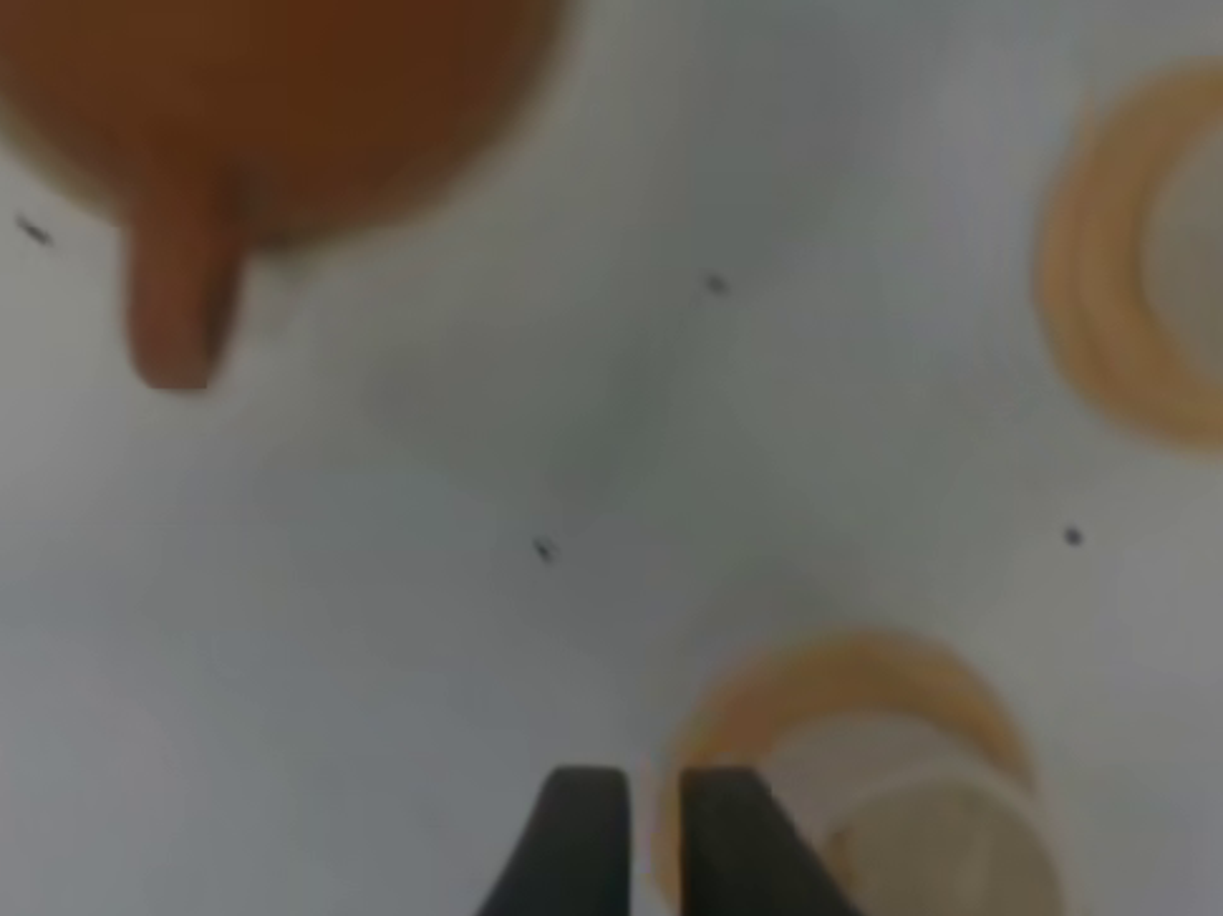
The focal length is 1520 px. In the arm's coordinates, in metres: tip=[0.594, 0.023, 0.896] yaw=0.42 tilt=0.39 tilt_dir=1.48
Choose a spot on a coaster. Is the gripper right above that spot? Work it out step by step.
Coaster: pixel (1118, 354)
Spot straight below the gripper: (468, 553)
Offset right in the picture ≈ 0.123 m
Offset up in the picture ≈ 0.036 m
Picture right, in the arm's axes = (cos(yaw), sin(yaw)) = (cos(0.42), sin(0.42)) = (0.913, 0.408)
Picture up, in the arm's axes = (-sin(yaw), cos(yaw)) = (-0.408, 0.913)
Move = offset right · picture right + offset up · picture up = 0.123 · (0.913, 0.408) + 0.036 · (-0.408, 0.913) = (0.098, 0.083) m
New position = tip + move = (0.594, 0.023) + (0.098, 0.083) = (0.692, 0.106) m
Length of the move = √(0.098² + 0.083²) = 0.128 m
Lined up (within 0.02 m)? 0.128 ≥ 0.02, so no
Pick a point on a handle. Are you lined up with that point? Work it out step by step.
Handle: pixel (192, 291)
Spot straight below the gripper: (468, 553)
Offset right in the picture ≈ -0.043 m
Offset up in the picture ≈ 0.046 m
Picture right, in the arm's axes = (cos(yaw), sin(yaw)) = (cos(0.42), sin(0.42)) = (0.913, 0.408)
Picture up, in the arm's axes = (-sin(yaw), cos(yaw)) = (-0.408, 0.913)
Move = offset right · picture right + offset up · picture up = -0.043 · (0.913, 0.408) + 0.046 · (-0.408, 0.913) = (-0.058, 0.024) m
New position = tip + move = (0.594, 0.023) + (-0.058, 0.024) = (0.536, 0.047) m
Length of the move = √((-0.058)² + 0.024²) = 0.063 m
Lined up (within 0.02 m)? 0.063 ≥ 0.02, so no
